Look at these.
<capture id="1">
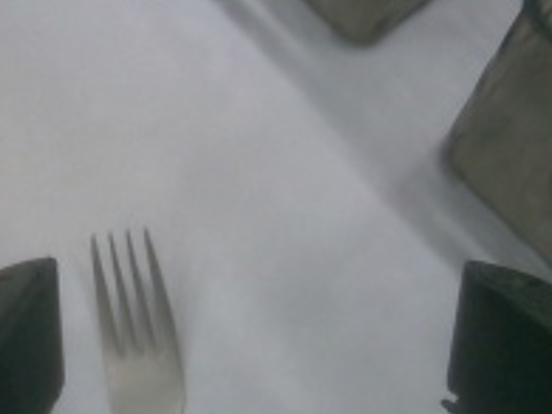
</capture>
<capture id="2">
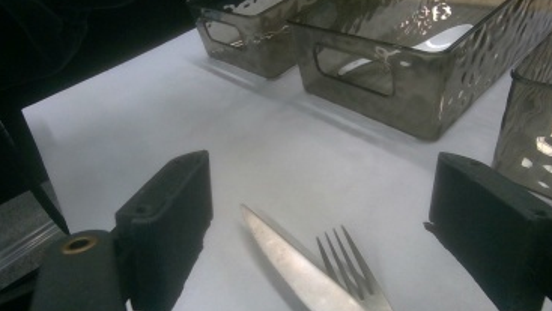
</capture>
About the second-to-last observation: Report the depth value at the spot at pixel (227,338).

194mm

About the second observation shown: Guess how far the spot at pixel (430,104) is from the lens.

223mm

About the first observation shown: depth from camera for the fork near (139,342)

191mm

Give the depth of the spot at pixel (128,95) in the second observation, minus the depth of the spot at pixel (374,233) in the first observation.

223mm

